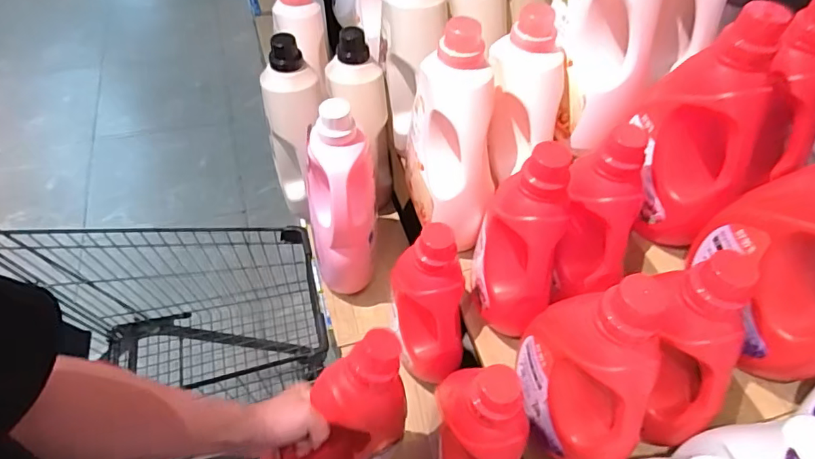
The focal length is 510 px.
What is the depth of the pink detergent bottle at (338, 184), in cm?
88.8
